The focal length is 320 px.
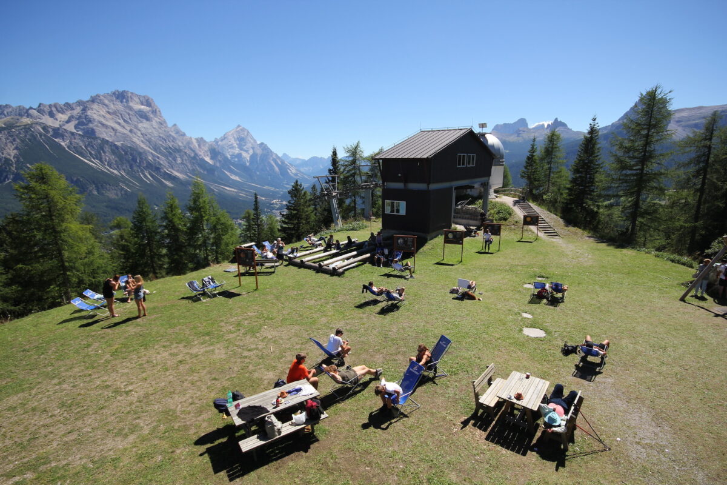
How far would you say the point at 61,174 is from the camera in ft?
88.5

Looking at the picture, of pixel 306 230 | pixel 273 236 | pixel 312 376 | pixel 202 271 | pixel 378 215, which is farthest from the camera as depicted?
pixel 273 236

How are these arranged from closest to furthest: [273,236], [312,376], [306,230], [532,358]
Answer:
[312,376] < [532,358] < [306,230] < [273,236]

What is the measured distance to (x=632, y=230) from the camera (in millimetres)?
32969

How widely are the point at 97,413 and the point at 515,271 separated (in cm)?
2120

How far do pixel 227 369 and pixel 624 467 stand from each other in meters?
10.5

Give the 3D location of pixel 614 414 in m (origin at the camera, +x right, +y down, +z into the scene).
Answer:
(6.41, 4.41, 8.25)

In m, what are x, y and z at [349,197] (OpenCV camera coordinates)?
(-2.68, -8.39, 60.72)

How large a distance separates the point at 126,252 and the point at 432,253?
48.1 metres

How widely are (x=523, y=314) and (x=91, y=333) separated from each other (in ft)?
59.6

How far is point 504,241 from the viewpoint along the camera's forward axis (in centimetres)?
2967

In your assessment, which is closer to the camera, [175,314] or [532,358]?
[532,358]

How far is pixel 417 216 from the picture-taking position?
27.5 m

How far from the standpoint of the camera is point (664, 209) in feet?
107

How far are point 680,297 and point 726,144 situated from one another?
25631 mm

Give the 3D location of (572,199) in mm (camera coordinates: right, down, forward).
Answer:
(29430, -6023, 45438)

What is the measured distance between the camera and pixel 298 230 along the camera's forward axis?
65.7 metres

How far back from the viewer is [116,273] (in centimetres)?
4391

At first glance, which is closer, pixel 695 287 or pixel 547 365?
pixel 547 365

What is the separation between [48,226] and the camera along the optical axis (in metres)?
26.4

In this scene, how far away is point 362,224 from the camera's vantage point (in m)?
39.5

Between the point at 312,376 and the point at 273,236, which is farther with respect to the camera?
the point at 273,236

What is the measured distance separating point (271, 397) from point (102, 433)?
417cm
